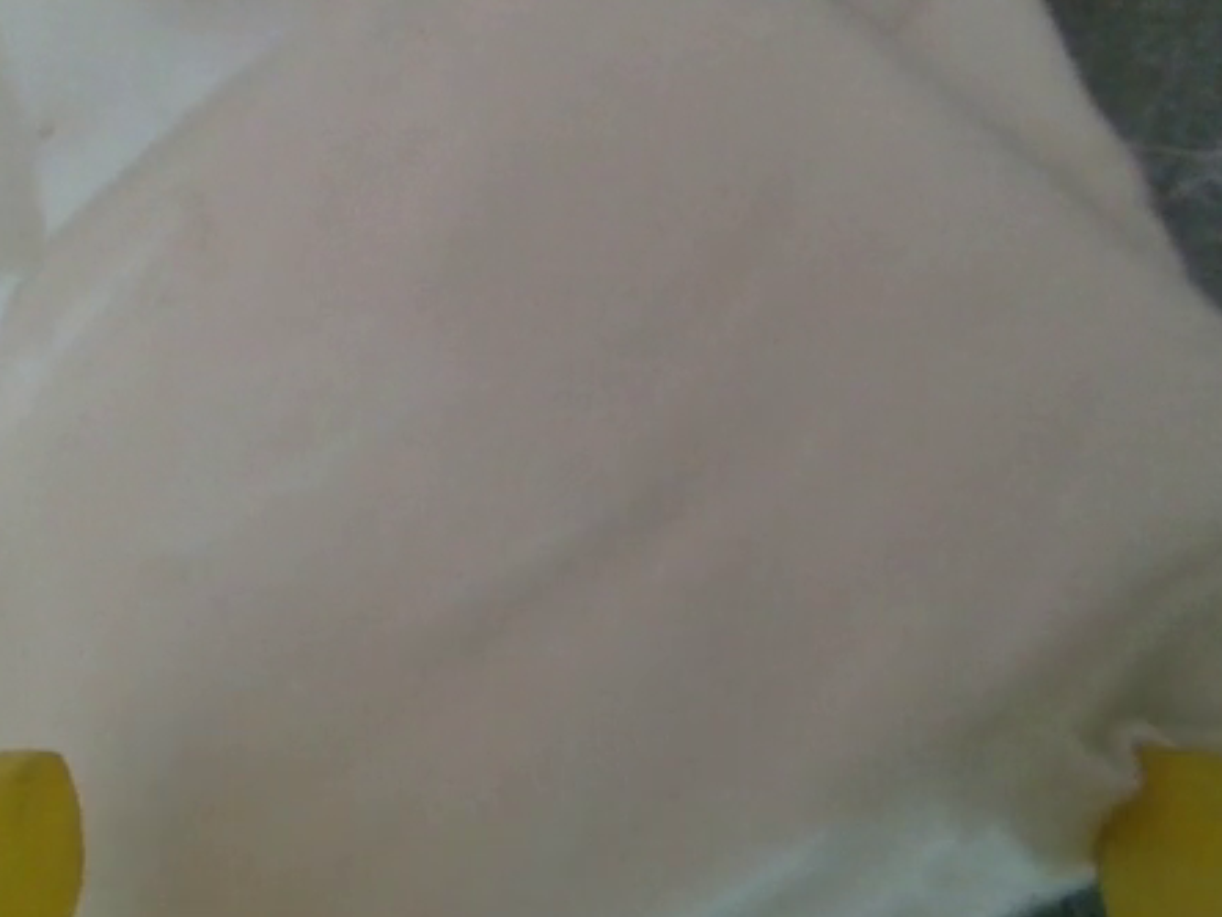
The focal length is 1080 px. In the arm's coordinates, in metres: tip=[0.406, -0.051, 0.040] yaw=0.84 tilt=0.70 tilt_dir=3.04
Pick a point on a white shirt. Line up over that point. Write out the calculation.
White shirt: at (606, 436)
Where the gripper would land: (658, 763)
Error right in the picture ~ -0.007 m
Error up in the picture ~ 0.033 m
Picture right, in the arm's axes = (cos(yaw), sin(yaw)) = (cos(0.84), sin(0.84)) = (0.667, 0.745)
Picture up, in the arm's axes = (-sin(yaw), cos(yaw)) = (-0.745, 0.667)
Move = error right * picture right + error up * picture up = -0.007 * (0.667, 0.745) + 0.033 * (-0.745, 0.667) = (-0.029, 0.017) m
Target = tip + move = (0.406, -0.051) + (-0.029, 0.017) = (0.377, -0.034) m
Length of the move = sqrt((-0.029)**2 + 0.017**2) = 0.034 m
Lined up before the move (within 0.02 m)? 0.034 >= 0.02, so no
